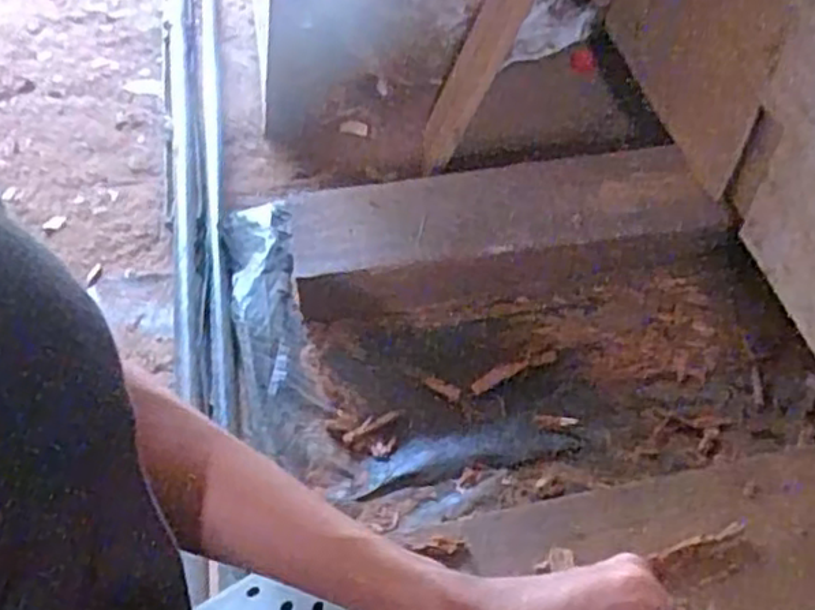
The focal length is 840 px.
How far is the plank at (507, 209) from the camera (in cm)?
78.9
